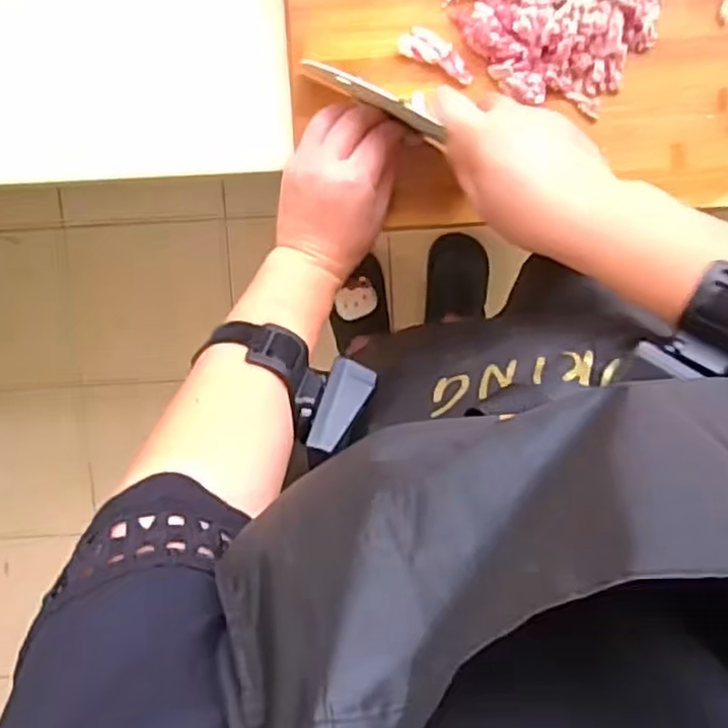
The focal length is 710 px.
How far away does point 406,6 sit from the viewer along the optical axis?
0.50m

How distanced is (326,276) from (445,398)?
0.12 meters

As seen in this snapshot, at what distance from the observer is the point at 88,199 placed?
4.227ft

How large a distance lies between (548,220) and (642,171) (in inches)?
7.68

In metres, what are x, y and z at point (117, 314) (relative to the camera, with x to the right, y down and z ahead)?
(-0.480, -0.099, 1.343)

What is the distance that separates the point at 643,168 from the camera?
0.55m

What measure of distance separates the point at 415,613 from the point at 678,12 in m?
0.50

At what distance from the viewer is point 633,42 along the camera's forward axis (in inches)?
19.93

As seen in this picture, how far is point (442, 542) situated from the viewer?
0.22 metres

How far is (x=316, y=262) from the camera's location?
1.560 ft

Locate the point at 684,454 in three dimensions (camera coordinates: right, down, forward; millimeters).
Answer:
(88, 24, 201)

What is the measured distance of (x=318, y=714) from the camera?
18.5 centimetres

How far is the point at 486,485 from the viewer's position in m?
0.23

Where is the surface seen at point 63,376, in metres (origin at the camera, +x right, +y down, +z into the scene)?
(-0.593, 0.020, 1.365)

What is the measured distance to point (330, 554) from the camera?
0.795ft
